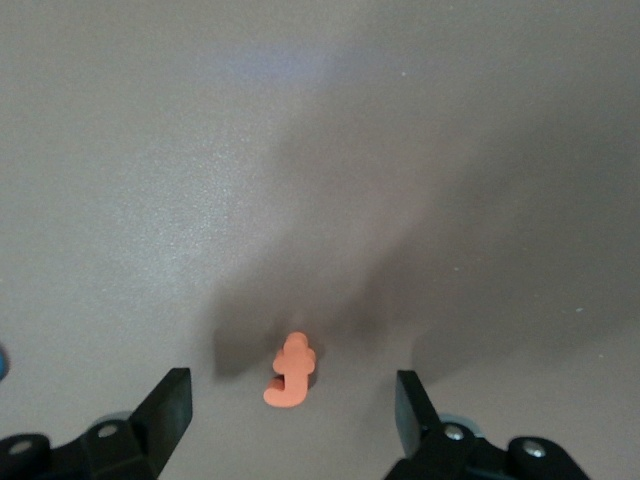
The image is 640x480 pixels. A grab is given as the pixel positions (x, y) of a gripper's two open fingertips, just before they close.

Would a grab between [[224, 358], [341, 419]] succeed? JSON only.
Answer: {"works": true}

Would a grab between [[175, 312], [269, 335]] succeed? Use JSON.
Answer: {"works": false, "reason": "misses"}

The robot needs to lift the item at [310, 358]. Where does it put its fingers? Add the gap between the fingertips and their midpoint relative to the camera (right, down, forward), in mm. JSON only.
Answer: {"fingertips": [[249, 353], [336, 385]], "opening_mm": 39, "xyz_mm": [-12, 54, 162]}

